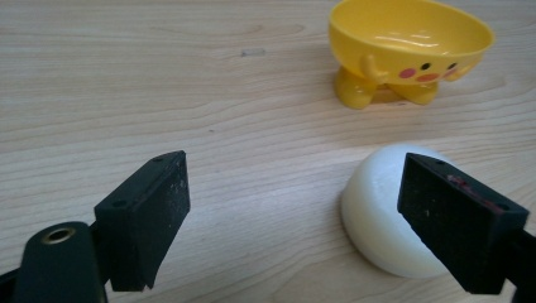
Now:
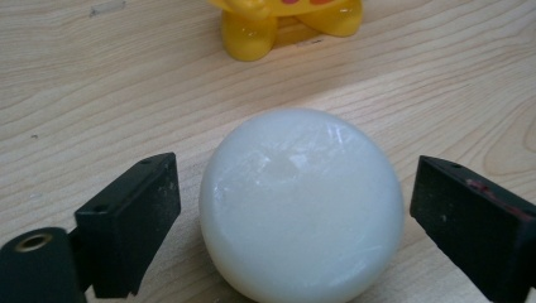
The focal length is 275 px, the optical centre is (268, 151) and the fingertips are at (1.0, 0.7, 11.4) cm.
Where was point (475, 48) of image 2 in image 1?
[519, 131]
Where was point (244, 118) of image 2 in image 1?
[354, 147]
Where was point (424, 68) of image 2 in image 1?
[480, 138]
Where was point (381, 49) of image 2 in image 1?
[448, 119]
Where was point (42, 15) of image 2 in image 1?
[209, 50]
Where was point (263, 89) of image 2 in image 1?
[365, 130]
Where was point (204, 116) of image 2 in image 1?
[326, 141]
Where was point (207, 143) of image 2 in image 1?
[330, 159]
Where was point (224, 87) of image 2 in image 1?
[338, 123]
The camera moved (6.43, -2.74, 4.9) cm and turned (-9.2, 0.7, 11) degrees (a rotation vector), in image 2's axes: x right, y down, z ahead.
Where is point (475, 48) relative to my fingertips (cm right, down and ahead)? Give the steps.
Same point in image 1: (519, 131)
Lens distortion: small
Corrected for the turn = (519, 131) rotated by (9.2, -0.7, -11) degrees = (510, 37)
Disparity in x = 510 − 475 = 35 px
Pixels from centre = 510 − 268 = 242 px
Depth = (focal length × move right − pixels from centre × move ahead) ÷ disparity = (275 × 6.43 − 242 × 4.9) ÷ 35 = (1768.25 − 1185.8) ÷ 35 = 582.45 ÷ 35 = 16.6 cm
Right of the camera ≈ 12.7 cm
Down from the camera ≈ -6.3 cm
Offset = (right, down, depth) − fingertips = (12.7, -6.3, 16.6) − (1.0, 0.7, 11.4) = (11.7, -7.0, 5.2) cm
Between the fingers? no
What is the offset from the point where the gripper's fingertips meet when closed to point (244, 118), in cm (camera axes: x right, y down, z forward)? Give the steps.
Same point in image 1: (354, 147)
Lens distortion: small
Corrected for the turn = (354, 147) rotated by (9.2, -0.7, -11) degrees = (345, 86)
Disparity in x = 345 − 244 = 101 px
Pixels from centre = 345 − 268 = 77 px
Depth = (focal length × move right − pixels from centre × move ahead) ÷ disparity = (275 × 6.43 − 77 × 4.9) ÷ 101 = (1768.25 − 377.3) ÷ 101 = 1390.95 ÷ 101 = 13.8 cm
Right of the camera = (x − centre x) × depth ÷ focal length = (244 − 268) × 13.8 ÷ 275 = -1.2 cm
Down from the camera = (y − centre y) × depth ÷ focal length = (118 − 151) × 13.8 ÷ 275 = -1.7 cm
Offset = (right, down, depth) − fingertips = (-1.2, -1.7, 13.8) − (1.0, 0.7, 11.4) = (-2.2, -2.4, 2.4) cm
Between the fingers? no
